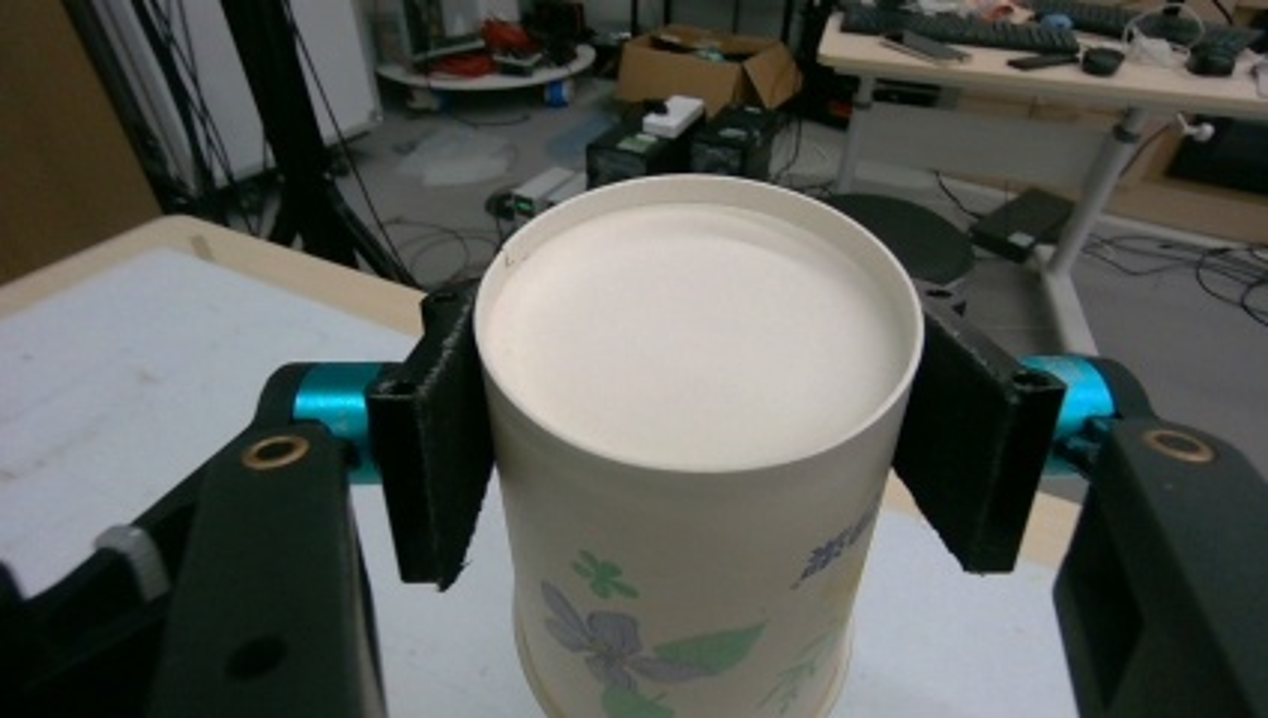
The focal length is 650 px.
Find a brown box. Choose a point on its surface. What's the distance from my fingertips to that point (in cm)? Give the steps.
Where the fingertips would meet: pixel (685, 396), depth ≈ 11.2 cm
Brown box: pixel (752, 76), depth ≈ 240.2 cm
Forward = object depth − fingertip depth = 240.2 − 11.2 = 229.0 cm
Right of the fingertips ≈ 42.9 cm
Down from the fingertips ≈ -105.0 cm
Total distance = √(forward² + right² + down²) = √(229.0² + 42.9² + (-105.0)²) = 255.6 cm
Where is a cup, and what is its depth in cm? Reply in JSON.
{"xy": [698, 309], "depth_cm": 9.6}
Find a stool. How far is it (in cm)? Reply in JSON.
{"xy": [931, 246], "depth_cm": 106.6}
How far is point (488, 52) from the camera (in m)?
2.727
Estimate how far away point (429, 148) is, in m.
2.439
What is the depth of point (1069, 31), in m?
1.199
